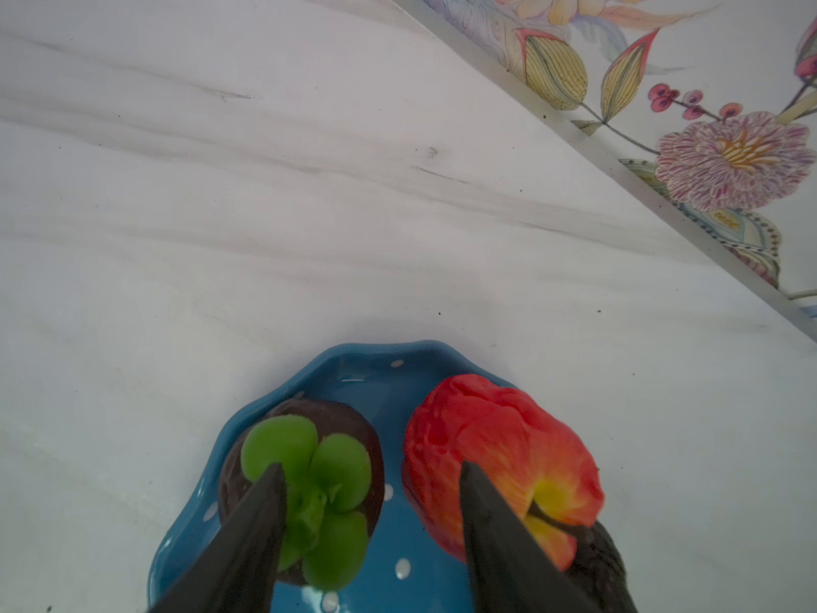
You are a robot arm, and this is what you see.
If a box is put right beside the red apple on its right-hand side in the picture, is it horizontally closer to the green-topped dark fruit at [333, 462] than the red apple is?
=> No.
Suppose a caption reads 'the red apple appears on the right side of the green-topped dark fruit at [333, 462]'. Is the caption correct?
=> Yes.
